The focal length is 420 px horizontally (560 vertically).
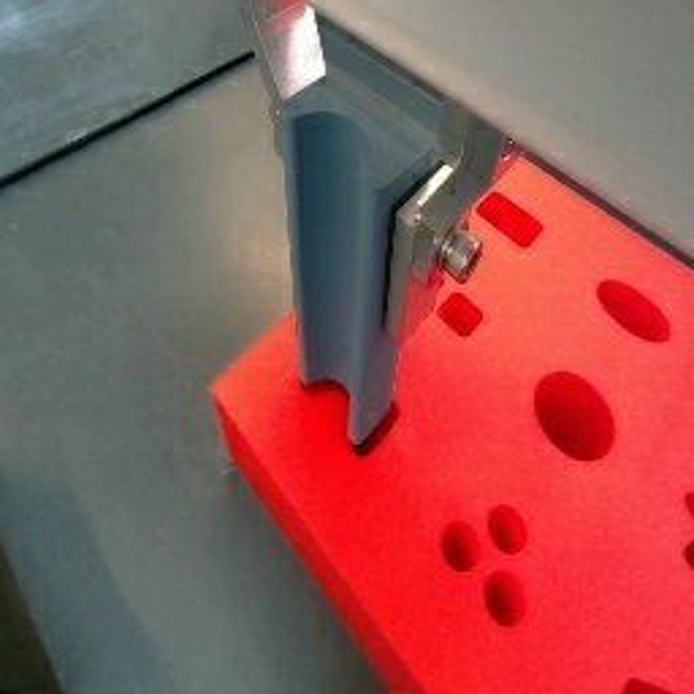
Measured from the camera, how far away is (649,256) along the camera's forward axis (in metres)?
0.242

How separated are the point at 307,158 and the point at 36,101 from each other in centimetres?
33.0

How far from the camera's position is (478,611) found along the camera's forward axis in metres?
0.152

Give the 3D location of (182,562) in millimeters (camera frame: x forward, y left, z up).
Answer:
(205, 76, -79)

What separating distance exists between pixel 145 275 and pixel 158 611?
0.552 feet

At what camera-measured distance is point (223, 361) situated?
260 millimetres

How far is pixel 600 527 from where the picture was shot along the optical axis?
16.8 centimetres

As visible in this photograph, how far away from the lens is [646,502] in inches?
6.81

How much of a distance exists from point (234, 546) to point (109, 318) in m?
0.144

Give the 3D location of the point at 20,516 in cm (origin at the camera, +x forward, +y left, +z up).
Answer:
(21.2, 16.2, -6.4)

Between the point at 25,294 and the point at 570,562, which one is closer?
the point at 570,562

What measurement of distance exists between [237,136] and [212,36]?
10.3 centimetres

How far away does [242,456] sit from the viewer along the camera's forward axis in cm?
20.5

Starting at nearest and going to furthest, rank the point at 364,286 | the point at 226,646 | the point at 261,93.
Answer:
the point at 364,286 < the point at 226,646 < the point at 261,93

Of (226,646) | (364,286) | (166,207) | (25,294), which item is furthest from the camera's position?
(166,207)

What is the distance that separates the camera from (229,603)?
7.77 inches

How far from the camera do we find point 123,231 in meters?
0.309

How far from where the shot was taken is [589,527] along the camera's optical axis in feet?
0.549

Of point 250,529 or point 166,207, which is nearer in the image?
point 250,529

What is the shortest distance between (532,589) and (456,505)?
0.035 meters

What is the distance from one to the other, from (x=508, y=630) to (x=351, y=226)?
120 mm

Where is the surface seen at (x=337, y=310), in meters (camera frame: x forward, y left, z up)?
(0.156, 0.001, 0.010)
